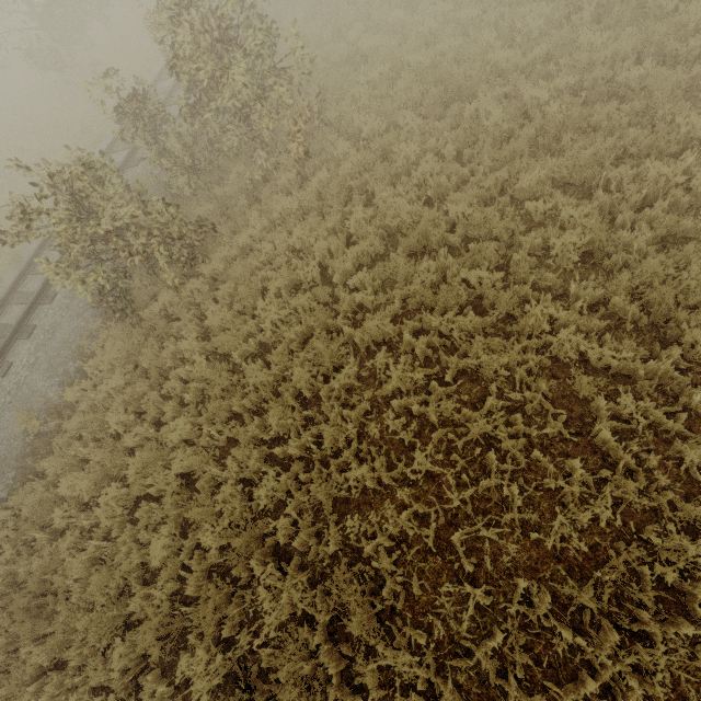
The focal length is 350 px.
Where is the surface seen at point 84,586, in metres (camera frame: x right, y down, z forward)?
(-4.44, 3.95, 5.86)

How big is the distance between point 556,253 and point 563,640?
5319 millimetres

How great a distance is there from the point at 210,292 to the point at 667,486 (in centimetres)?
838

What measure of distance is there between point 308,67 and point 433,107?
303 cm

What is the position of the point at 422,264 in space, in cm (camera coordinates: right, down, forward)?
(124, -148, 604)

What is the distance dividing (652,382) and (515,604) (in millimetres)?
3154

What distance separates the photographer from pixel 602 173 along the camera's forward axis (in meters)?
5.94

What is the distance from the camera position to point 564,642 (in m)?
3.77

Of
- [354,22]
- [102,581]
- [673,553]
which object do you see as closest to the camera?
[673,553]

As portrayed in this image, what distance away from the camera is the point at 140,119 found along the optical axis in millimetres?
8047

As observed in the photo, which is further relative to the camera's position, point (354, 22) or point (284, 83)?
point (354, 22)

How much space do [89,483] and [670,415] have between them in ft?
30.7

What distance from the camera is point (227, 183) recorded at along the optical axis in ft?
32.2

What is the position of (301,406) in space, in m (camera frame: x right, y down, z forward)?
(-0.87, 1.00, 6.22)

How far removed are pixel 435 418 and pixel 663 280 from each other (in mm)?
3857

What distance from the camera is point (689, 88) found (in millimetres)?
6430

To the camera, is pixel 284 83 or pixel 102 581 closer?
pixel 102 581

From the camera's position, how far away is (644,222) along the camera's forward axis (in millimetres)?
5512

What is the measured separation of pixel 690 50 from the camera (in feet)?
21.4

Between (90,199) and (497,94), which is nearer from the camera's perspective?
(90,199)

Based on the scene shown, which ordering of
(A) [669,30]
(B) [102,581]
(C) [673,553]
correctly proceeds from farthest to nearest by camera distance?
(A) [669,30] → (B) [102,581] → (C) [673,553]

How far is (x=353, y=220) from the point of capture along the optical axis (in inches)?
274

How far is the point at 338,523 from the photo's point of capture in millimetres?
5164
